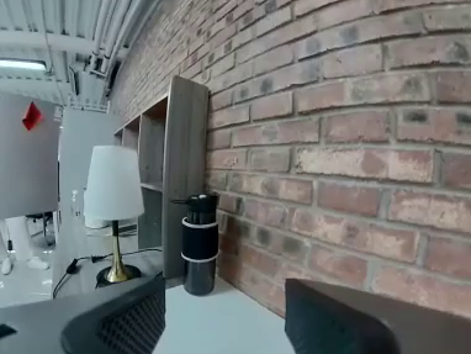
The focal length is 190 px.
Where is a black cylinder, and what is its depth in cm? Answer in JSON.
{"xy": [200, 228], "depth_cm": 41.4}
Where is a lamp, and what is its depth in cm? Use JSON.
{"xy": [112, 197], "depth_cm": 39.9}
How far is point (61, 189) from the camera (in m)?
1.240
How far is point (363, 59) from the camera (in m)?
0.230
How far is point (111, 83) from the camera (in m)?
3.059
